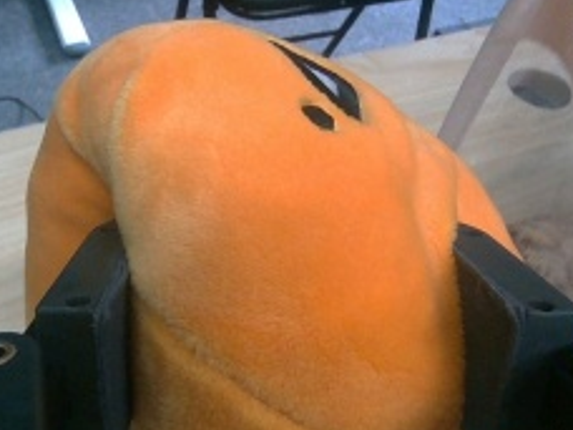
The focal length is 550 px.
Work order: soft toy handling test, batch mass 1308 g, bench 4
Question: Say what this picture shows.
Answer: An orange plush toy with a black-and-white eye sits between two black gripper jaws, above a pale tabletop.

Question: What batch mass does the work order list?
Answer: 1308 g

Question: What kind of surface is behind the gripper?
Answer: It's a light wood-look tabletop.

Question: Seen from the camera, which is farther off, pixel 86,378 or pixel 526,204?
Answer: pixel 526,204

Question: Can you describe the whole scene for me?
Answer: Two dark gripper fingers are on either side of a fuzzy orange stuffed toy that fills most of the view. Behind it is a light wood-look table with a dark round spot at the right. Past the table there's a grey-blue floor with some black metal furniture legs.

